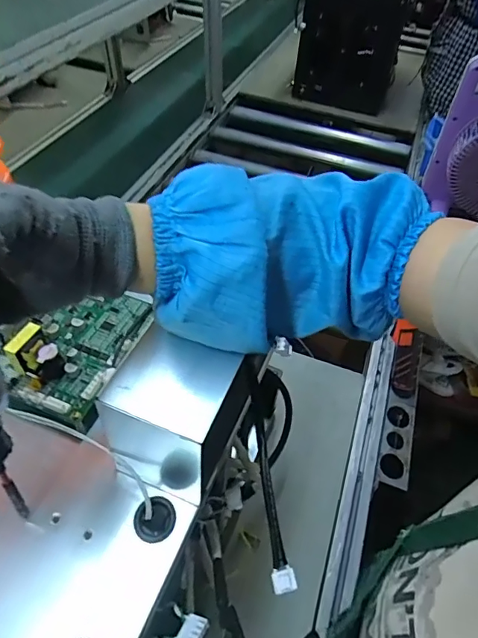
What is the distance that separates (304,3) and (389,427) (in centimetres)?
115.4

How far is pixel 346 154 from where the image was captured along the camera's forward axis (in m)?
1.262

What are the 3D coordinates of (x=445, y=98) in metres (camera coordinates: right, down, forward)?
(0.636, -0.679, 1.313)

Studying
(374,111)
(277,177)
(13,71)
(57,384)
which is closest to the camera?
(277,177)

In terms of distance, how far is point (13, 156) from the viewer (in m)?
1.355

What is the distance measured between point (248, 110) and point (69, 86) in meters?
0.563

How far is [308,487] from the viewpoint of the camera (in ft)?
2.260

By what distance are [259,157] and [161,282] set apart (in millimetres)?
1134

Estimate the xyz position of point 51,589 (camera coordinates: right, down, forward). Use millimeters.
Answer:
(-172, 247, 460)

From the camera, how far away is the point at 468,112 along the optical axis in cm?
87.2

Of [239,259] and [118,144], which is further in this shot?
[118,144]

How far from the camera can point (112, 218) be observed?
25.0 cm

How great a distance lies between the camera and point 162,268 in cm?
27.1

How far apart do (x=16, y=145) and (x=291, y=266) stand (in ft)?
4.432

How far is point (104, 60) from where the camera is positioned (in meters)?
1.409

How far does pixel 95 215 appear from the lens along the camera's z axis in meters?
0.245

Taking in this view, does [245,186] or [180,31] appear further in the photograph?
[180,31]

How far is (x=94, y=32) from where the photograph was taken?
2.640 feet

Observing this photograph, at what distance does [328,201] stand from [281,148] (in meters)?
1.075

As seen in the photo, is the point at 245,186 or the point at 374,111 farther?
the point at 374,111

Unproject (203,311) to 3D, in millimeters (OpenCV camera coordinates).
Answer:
(-20, -5, 265)

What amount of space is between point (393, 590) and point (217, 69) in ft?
4.503

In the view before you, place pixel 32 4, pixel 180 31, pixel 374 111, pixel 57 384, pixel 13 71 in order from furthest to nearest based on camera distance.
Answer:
1. pixel 180 31
2. pixel 374 111
3. pixel 32 4
4. pixel 13 71
5. pixel 57 384
